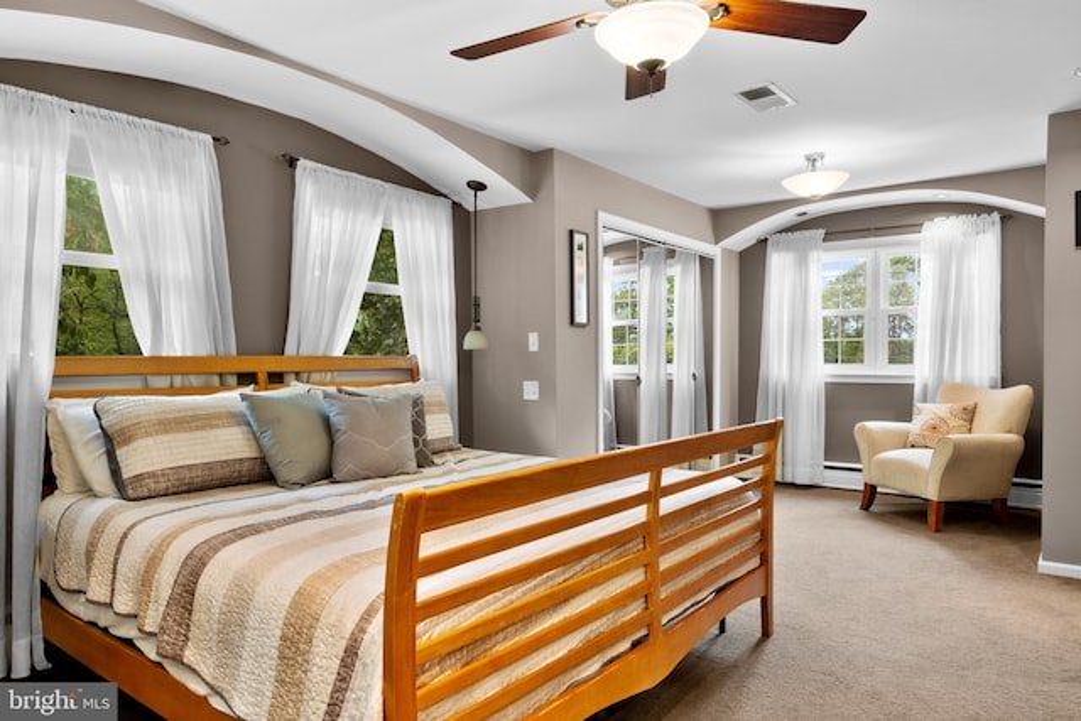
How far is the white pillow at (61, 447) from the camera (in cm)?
248.0
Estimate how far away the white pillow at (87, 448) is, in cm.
243.2
